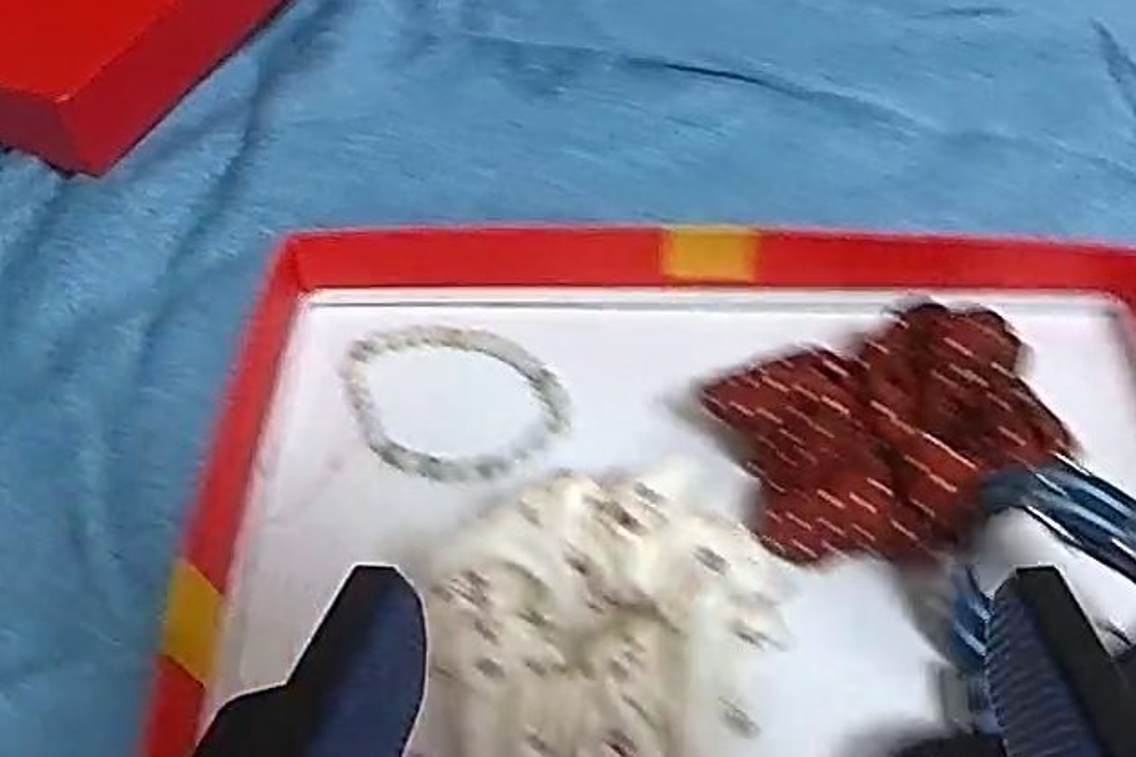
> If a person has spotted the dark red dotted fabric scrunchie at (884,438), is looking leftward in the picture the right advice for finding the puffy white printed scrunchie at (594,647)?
Yes.
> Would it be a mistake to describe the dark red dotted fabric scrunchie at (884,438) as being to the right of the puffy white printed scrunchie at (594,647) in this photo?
No.
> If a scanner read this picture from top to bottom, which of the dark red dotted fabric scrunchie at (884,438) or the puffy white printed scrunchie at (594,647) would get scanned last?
The puffy white printed scrunchie.
